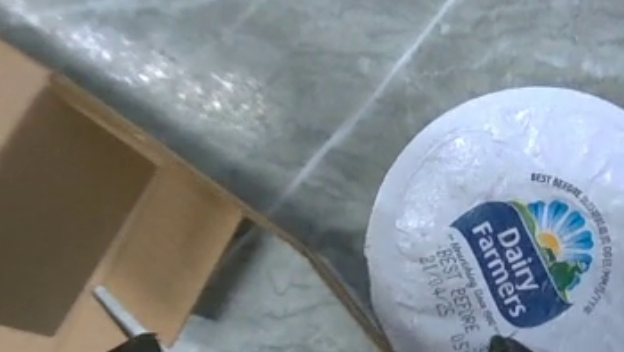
**Question:** If I'm looking through this camera, how far away is the blue label at (x=533, y=251) (cm)? A rough figure will do.
**Answer:** 15 cm

**Question:** would the blue label at (x=533, y=251) be more than 1 cm across
(yes/no)
**Answer:** yes

